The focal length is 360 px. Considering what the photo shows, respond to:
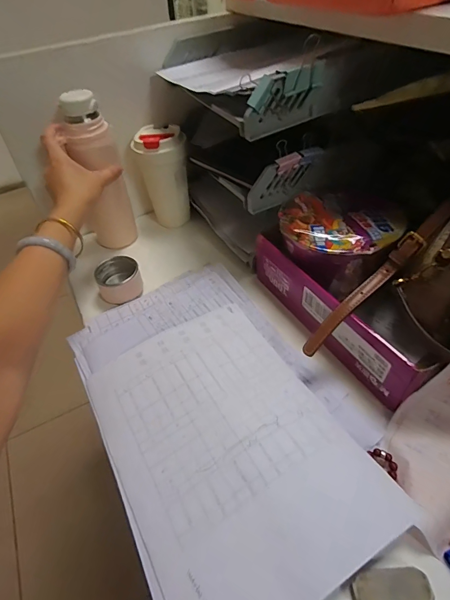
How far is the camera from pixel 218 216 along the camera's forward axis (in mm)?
606

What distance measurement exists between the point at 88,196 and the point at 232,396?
0.312 m

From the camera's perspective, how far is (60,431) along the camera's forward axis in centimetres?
111.9

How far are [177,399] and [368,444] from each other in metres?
0.196

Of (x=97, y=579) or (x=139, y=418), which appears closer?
(x=139, y=418)

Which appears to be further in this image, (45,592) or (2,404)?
(45,592)

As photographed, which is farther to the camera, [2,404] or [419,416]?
[419,416]

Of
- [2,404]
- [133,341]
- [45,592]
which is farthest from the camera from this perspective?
[45,592]

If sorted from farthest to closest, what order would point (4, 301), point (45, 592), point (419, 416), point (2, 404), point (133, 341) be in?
point (45, 592) > point (133, 341) > point (419, 416) > point (4, 301) > point (2, 404)

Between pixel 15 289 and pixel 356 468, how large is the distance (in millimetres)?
363

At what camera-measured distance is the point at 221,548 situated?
0.295 meters

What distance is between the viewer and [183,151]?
55.4cm

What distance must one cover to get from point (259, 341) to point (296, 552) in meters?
0.212

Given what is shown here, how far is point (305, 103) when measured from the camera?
1.358ft

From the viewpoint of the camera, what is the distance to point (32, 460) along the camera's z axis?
1072 millimetres

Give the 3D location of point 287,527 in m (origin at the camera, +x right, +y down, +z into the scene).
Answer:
(0.051, 0.186, 0.297)

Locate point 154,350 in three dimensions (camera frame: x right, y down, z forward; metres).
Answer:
(-0.086, 0.061, 0.432)

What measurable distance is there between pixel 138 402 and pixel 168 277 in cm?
23.4

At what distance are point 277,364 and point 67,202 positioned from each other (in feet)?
1.050

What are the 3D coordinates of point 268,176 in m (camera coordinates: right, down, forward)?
(0.054, -0.157, 0.457)

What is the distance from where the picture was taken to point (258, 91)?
14.85 inches

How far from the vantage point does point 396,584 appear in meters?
0.279

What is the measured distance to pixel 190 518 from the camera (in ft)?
1.030
